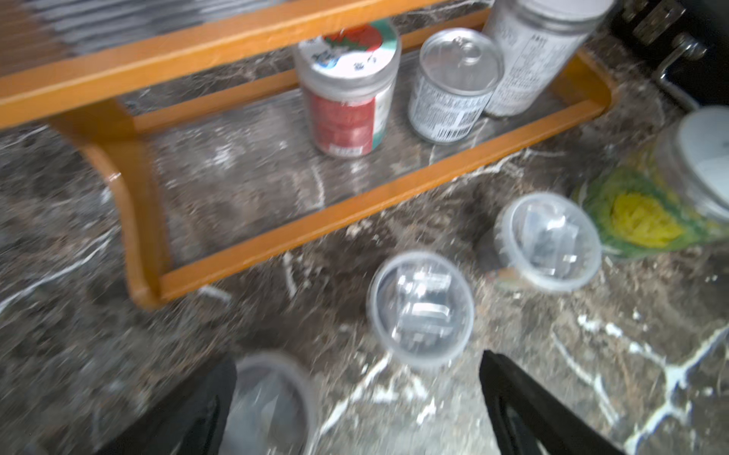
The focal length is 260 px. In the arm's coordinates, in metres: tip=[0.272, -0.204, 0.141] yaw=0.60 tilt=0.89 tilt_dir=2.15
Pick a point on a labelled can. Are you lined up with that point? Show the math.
Labelled can: pixel (459, 74)
Spot straight below the gripper: (355, 351)
Error right in the image ≈ 0.090 m
Error up in the image ≈ 0.205 m
Image right, in the arm's axes = (cos(yaw), sin(yaw)) = (cos(0.60), sin(0.60)) = (0.825, 0.565)
Image up, in the arm's axes = (-sin(yaw), cos(yaw)) = (-0.565, 0.825)
Move = error right × image right + error up × image up = 0.090 × (0.825, 0.565) + 0.205 × (-0.565, 0.825) = (-0.042, 0.220) m
New position = tip + move = (0.272, -0.204) + (-0.042, 0.220) = (0.230, 0.016) m
Length of the move = √((-0.042)² + 0.220²) = 0.224 m
Lined up (within 0.02 m)? 0.224 ≥ 0.02, so no
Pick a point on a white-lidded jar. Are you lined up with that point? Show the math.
White-lidded jar: pixel (537, 30)
Spot straight below the gripper: (355, 351)
Error right in the image ≈ 0.144 m
Error up in the image ≈ 0.218 m
Image right, in the arm's axes = (cos(yaw), sin(yaw)) = (cos(0.60), sin(0.60)) = (0.825, 0.565)
Image up, in the arm's axes = (-sin(yaw), cos(yaw)) = (-0.565, 0.825)
Move = error right × image right + error up × image up = 0.144 × (0.825, 0.565) + 0.218 × (-0.565, 0.825) = (-0.004, 0.261) m
New position = tip + move = (0.272, -0.204) + (-0.004, 0.261) = (0.268, 0.057) m
Length of the move = √((-0.004)² + 0.261²) = 0.261 m
Lined up (within 0.02 m)? 0.261 ≥ 0.02, so no
